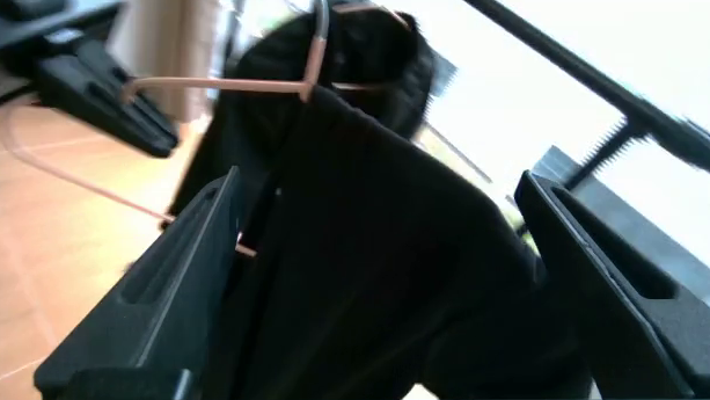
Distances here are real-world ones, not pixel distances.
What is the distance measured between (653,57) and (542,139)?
284mm

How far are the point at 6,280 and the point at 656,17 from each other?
1.722 meters

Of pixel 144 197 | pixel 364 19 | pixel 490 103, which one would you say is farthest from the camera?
pixel 144 197

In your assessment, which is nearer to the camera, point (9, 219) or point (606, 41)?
point (606, 41)

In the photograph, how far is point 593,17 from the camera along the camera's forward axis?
81.5 cm

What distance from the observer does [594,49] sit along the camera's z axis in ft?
2.749

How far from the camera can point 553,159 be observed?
3.231 feet

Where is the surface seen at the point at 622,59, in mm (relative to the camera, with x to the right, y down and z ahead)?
(584, -306, 813)

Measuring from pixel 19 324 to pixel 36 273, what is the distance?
157 millimetres

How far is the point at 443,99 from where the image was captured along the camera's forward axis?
1.128 metres

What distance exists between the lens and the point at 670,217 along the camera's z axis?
87.7 cm

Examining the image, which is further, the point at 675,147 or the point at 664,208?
the point at 664,208

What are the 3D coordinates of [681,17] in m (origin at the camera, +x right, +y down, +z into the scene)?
(0.639, -0.356, 0.730)

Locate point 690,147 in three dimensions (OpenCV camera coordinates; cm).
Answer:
(43.5, -6.7, 48.1)

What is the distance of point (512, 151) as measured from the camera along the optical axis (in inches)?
41.41

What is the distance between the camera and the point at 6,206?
1162mm

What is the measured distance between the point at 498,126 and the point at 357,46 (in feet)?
1.699

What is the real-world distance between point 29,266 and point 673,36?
5.632ft

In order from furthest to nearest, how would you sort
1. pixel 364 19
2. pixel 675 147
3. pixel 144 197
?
pixel 144 197, pixel 364 19, pixel 675 147

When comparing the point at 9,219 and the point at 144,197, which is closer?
the point at 9,219

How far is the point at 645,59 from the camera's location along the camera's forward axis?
2.586ft

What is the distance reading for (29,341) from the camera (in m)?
0.959

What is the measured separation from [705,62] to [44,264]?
1.721m
